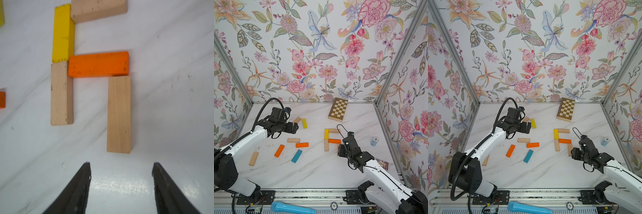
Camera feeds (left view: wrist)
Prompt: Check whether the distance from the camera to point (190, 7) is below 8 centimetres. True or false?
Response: False.

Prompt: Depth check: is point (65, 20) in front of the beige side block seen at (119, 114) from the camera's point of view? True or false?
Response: False.

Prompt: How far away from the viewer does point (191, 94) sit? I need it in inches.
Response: 5.2 inches from the camera.

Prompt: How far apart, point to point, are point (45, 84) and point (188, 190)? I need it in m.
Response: Looks like 0.243 metres.

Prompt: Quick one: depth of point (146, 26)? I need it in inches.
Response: Close to 6.2 inches.

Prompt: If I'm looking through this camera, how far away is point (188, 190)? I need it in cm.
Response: Approximately 12.7 centimetres.

